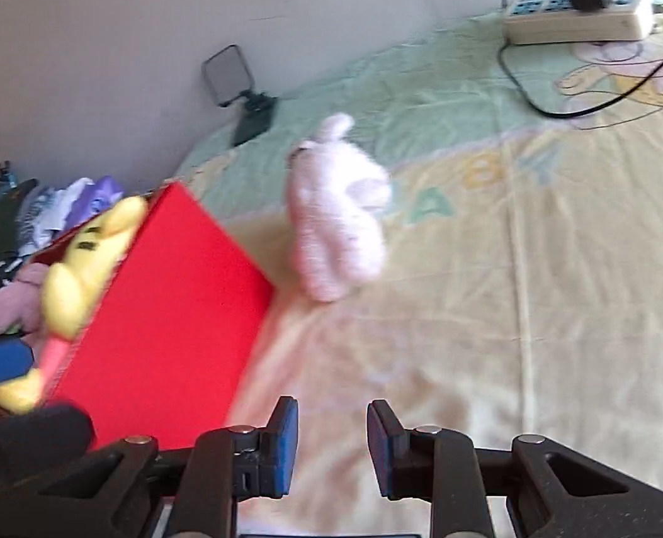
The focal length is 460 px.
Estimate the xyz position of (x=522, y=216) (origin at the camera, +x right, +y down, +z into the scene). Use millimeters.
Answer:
(128, -36, 296)

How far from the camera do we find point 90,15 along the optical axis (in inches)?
25.08

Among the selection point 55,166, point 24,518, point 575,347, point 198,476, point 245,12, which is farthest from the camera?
point 55,166

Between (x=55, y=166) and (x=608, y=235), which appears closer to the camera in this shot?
(x=608, y=235)

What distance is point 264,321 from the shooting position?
14.69 inches

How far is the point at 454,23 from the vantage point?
55.9 centimetres

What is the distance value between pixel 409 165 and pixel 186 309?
0.225 m

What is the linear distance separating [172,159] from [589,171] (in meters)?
0.776

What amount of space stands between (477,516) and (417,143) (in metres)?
0.394

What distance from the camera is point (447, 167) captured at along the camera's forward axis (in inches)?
14.69

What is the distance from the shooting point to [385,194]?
0.330 meters

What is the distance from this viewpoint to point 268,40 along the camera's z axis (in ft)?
2.108

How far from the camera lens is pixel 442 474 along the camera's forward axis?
0.247ft

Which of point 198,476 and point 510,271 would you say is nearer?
point 198,476

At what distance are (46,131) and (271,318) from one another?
842 millimetres

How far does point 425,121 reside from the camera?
43.7cm

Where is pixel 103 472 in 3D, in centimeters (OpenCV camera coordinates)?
(-4.4, 3.8, 7.6)

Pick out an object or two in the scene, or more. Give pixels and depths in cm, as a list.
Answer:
- sheet-covered bed [614, 236]: 24.5 cm
